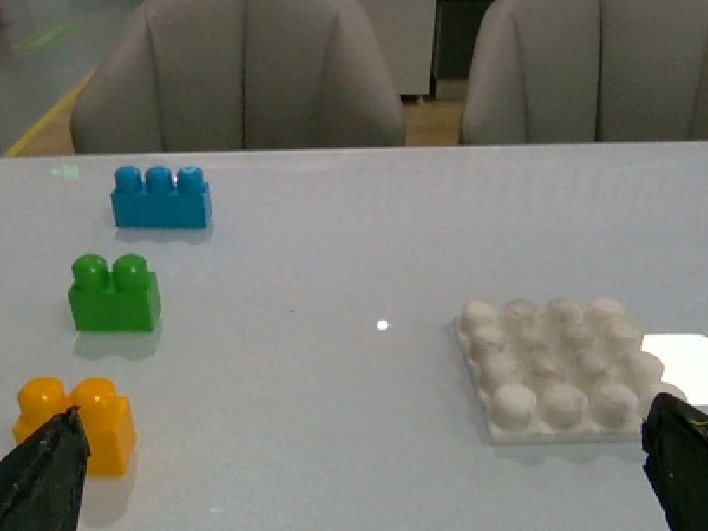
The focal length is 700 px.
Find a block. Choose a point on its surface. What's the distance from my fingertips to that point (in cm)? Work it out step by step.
Where the fingertips would meet: pixel (343, 401), depth: about 10.2 cm
Block: pixel (162, 202), depth: about 70.6 cm
Forward = object depth - fingertip depth = 70.6 - 10.2 = 60.4 cm
Right of the fingertips: about -13.1 cm
Down from the fingertips: about -7.6 cm
Total distance = sqrt(forward^2 + right^2 + down^2) = sqrt(60.4^2 + (-13.1)^2 + (-7.6)^2) = 62.3 cm
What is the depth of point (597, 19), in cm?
101.9
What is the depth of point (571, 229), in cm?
69.9
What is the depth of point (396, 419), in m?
0.469
